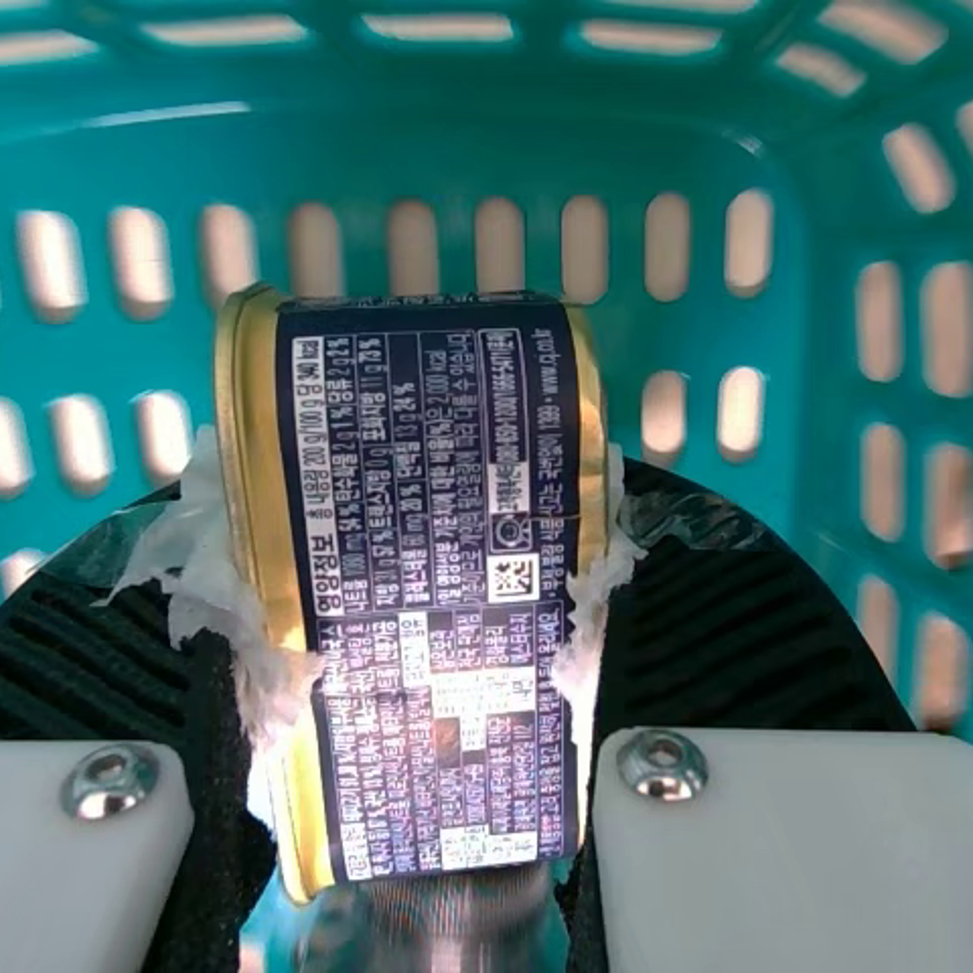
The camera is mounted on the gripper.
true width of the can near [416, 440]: 4.5cm.
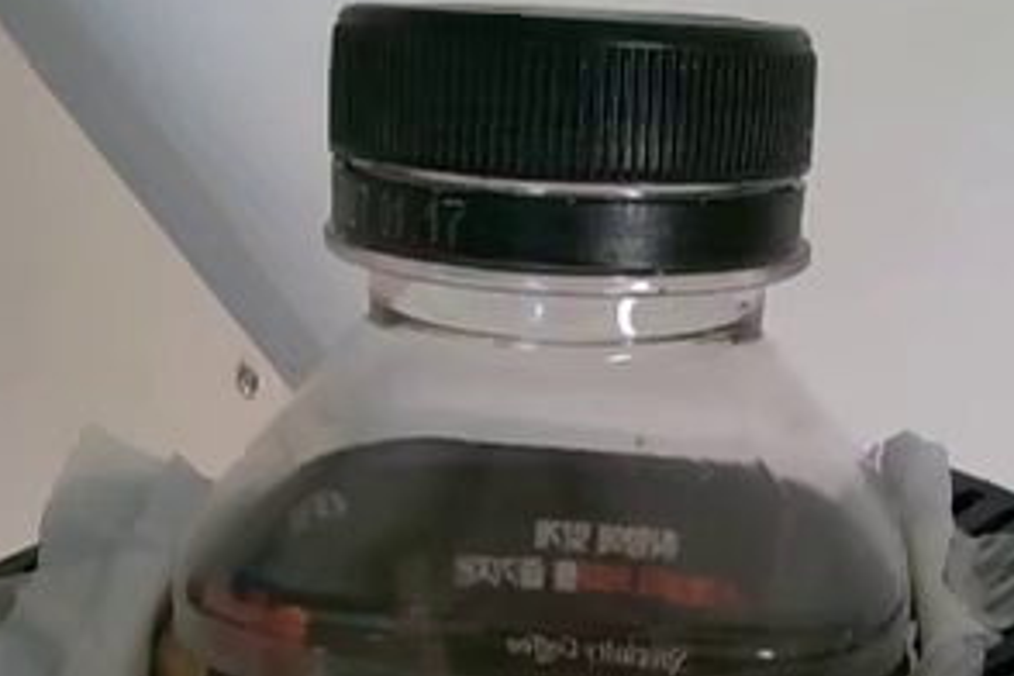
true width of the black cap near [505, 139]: 1.7cm.
